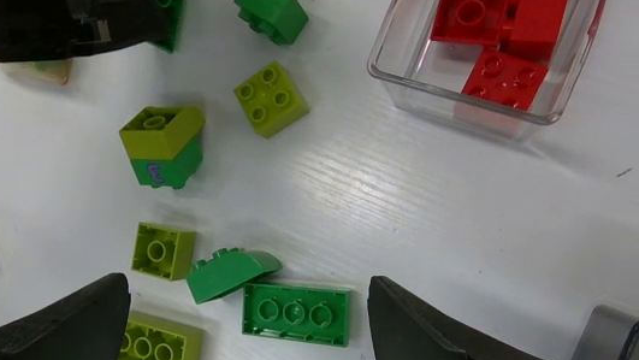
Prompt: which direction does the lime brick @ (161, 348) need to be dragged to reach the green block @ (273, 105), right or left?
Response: right

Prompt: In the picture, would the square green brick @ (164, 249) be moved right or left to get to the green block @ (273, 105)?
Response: right

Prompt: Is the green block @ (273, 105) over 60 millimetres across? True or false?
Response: false

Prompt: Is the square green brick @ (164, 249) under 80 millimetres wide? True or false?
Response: true

